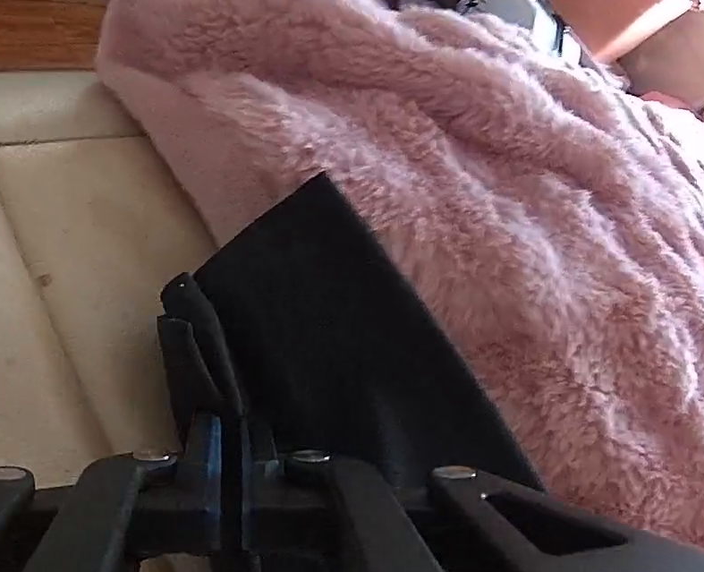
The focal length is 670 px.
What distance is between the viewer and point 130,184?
0.230m

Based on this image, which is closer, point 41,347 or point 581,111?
point 41,347

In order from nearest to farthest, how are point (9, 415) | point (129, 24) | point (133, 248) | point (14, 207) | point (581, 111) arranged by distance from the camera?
point (9, 415), point (14, 207), point (133, 248), point (129, 24), point (581, 111)

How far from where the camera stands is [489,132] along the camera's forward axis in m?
0.311

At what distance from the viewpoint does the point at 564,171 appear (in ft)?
1.107

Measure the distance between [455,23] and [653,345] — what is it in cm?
20.1

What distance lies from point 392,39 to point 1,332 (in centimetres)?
20.9

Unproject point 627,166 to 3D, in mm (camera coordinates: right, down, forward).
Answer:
(165, -68, 367)

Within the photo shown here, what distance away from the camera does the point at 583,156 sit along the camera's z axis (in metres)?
0.343

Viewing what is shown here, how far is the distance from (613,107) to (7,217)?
0.361 metres

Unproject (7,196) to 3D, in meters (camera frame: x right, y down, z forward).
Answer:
(-0.109, -0.029, 0.190)

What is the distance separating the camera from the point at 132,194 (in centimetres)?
22.9

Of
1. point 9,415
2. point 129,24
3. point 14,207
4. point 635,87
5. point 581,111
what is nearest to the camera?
point 9,415

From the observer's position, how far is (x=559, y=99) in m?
0.393

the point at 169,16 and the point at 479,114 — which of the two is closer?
the point at 169,16

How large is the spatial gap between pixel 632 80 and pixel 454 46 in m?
1.779

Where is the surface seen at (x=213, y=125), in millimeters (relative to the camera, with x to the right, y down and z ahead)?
(-52, -61, 243)

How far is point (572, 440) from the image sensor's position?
0.258m

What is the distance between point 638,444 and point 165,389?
202 mm

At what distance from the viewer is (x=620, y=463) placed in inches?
10.33

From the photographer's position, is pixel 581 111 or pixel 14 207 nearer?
pixel 14 207

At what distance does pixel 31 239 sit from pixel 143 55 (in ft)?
0.334

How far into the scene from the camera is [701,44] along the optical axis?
1.718m
